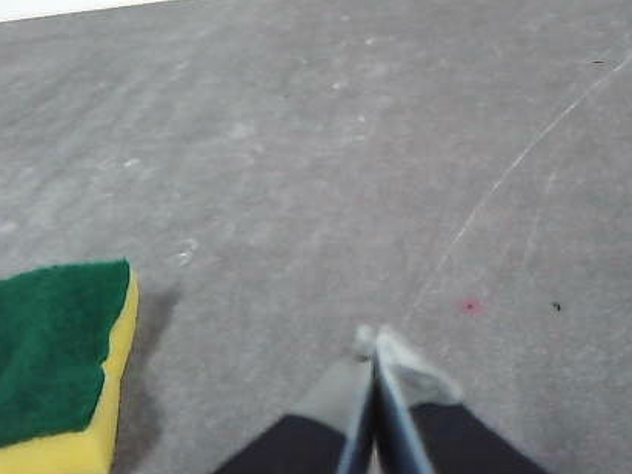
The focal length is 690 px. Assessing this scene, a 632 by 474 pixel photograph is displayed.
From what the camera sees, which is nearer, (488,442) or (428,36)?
(488,442)

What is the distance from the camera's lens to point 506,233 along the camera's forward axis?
33.6 centimetres

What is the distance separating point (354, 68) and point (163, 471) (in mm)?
357

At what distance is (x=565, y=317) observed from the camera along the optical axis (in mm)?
284

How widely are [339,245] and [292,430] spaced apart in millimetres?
264

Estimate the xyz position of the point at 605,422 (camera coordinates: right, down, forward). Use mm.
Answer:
(103, 66, 241)

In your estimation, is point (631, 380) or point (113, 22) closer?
point (631, 380)

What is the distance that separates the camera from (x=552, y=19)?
541mm

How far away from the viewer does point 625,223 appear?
1.058 feet

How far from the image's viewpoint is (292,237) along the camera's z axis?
37.0cm

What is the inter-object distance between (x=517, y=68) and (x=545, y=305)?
245 mm

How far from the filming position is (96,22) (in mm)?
767

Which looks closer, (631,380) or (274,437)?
(274,437)

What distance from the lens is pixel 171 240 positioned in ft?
1.283

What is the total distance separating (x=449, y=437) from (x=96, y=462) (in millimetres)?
210

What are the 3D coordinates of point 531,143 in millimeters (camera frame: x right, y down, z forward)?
(126, -55, 397)

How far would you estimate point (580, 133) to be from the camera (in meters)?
0.396

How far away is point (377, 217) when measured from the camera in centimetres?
36.9

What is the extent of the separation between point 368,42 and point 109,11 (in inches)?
14.11

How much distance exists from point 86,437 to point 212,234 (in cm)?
14.9

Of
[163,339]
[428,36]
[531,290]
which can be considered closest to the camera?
[531,290]

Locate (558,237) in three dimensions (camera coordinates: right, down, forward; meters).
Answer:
(0.117, 0.000, 0.326)

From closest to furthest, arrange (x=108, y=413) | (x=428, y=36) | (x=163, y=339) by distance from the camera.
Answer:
(x=108, y=413)
(x=163, y=339)
(x=428, y=36)
